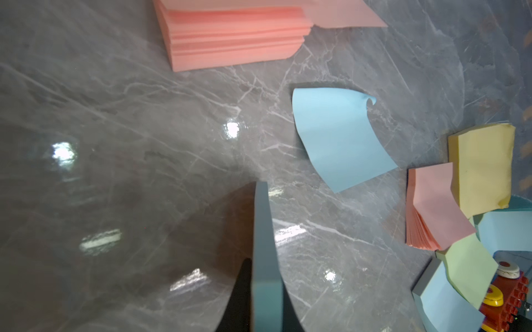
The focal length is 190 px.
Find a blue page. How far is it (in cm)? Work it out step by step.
Pixel: (348, 155)
Endpoints: (328, 88), (357, 183)
Size in pixels = √((357 - 328)² + (183 - 88)²) = 99 px
True size ≈ 6.9 cm
Distance from the camera = focal length × true size / size in pixels = 190 × 6.9 / 99 = 13.2 cm
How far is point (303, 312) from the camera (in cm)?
14.5
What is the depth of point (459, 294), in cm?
22.1
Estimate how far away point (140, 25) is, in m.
0.09
